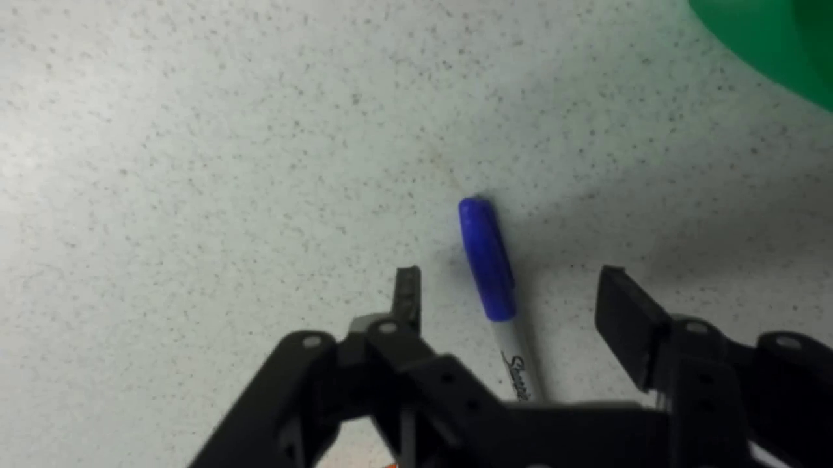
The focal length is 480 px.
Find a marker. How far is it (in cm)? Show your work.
Position in the image: (478, 221)
Edges: (483, 305), (513, 296)
Apparent size = sqrt((513 - 483)^2 + (305 - 296)^2) = 31 px
Actual size ≈ 1.2 cm
Depth = focal length * actual size / apparent size = 480 * 1.2 / 31 = 18.6 cm
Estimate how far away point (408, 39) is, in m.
0.158
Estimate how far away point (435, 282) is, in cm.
19.7
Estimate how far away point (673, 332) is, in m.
0.123
